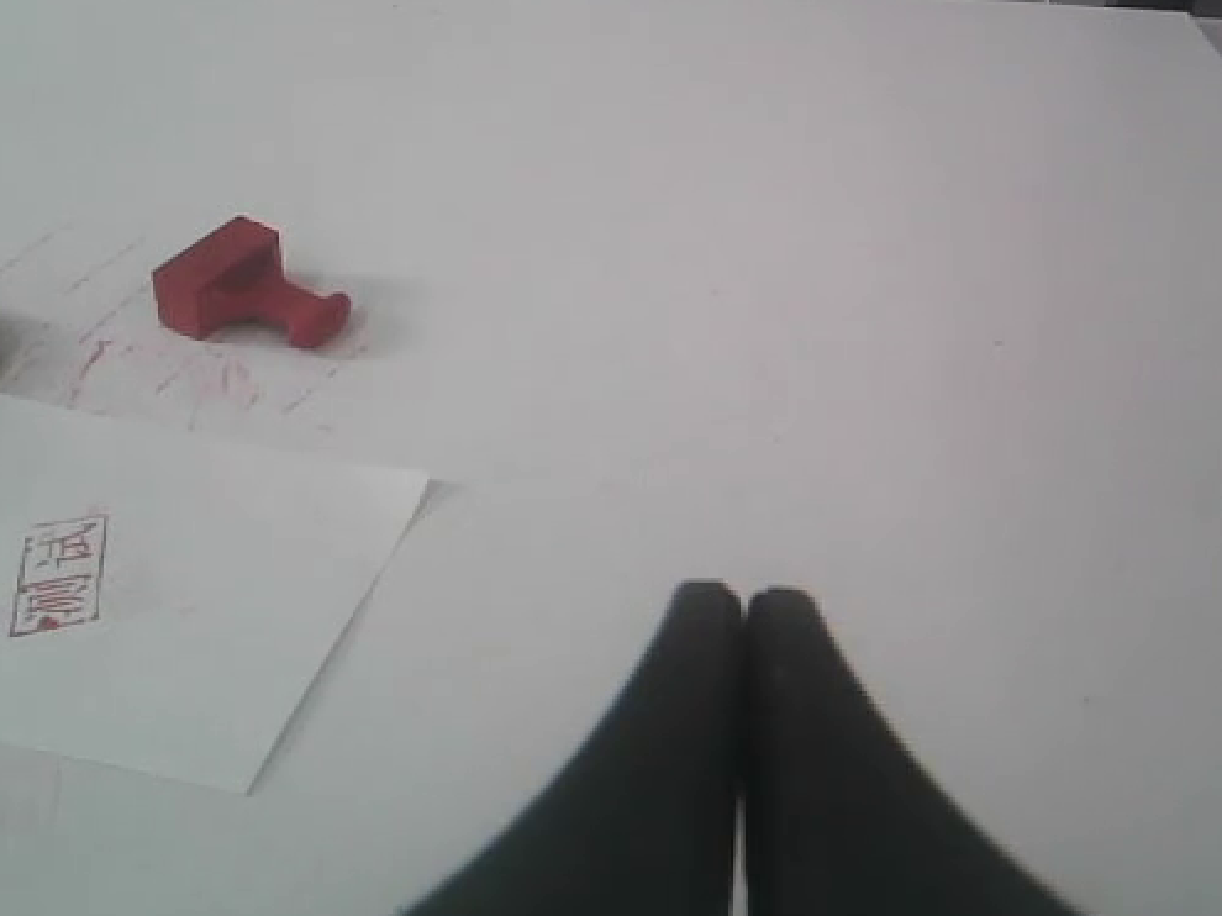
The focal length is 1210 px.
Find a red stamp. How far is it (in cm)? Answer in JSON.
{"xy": [65, 554], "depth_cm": 33.5}
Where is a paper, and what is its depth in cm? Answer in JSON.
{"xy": [164, 583], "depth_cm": 32.7}
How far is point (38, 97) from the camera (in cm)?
54.6
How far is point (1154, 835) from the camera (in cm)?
27.5
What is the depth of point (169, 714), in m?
0.294
